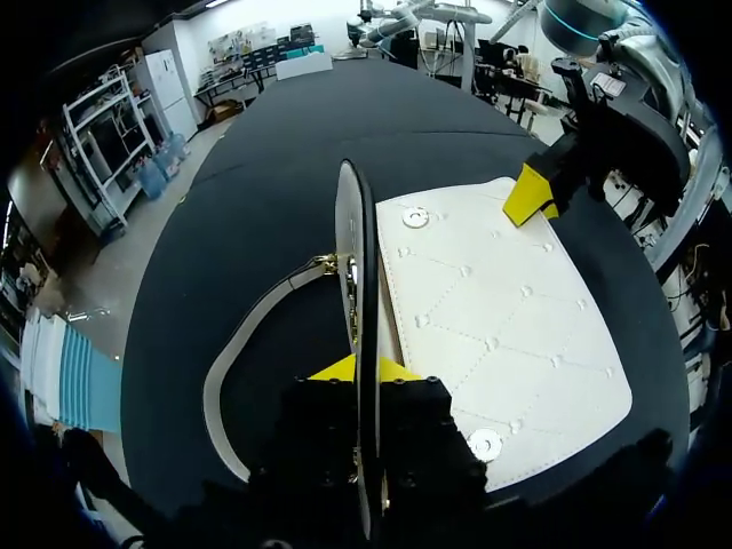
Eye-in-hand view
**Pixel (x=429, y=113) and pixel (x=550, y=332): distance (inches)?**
18 in

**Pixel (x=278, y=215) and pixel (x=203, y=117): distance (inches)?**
211 in

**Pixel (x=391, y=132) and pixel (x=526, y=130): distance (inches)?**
13 in

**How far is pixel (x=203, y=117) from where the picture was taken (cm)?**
330 cm

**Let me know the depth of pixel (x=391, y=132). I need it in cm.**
35 cm

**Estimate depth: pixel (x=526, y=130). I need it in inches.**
15 in

